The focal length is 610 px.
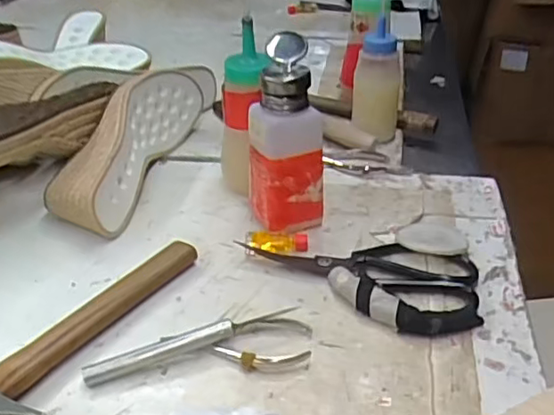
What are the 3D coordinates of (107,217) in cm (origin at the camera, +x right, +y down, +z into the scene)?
(-14.4, 0.9, 52.5)

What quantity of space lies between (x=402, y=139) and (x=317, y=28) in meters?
0.409

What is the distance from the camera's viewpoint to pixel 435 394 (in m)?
0.384

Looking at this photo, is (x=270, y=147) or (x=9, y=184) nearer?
(x=270, y=147)

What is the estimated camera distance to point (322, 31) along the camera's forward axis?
3.328ft

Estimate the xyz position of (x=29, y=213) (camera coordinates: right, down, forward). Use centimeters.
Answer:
(-22.5, 0.5, 56.6)

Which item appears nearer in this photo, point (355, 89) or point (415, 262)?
point (415, 262)

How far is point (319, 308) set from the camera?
1.503ft

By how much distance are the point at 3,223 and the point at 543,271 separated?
6.168 feet

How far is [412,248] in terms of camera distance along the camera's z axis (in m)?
0.502

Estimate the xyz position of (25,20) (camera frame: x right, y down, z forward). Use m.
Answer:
(-0.436, -0.323, 1.087)

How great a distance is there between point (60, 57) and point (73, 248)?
32.3cm

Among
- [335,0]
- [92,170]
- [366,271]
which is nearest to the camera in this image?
[366,271]

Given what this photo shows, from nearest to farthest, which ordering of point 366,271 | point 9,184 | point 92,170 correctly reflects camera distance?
point 366,271 < point 92,170 < point 9,184

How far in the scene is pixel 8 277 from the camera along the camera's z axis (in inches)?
19.64

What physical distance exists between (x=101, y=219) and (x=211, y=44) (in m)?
0.537

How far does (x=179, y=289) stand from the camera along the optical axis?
0.479 metres

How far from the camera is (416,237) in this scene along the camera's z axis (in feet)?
1.674

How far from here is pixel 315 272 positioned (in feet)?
1.602

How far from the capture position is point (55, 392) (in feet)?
1.285

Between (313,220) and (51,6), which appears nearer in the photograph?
(313,220)

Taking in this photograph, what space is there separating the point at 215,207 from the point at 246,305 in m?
0.136

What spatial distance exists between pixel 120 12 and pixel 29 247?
2.462 ft
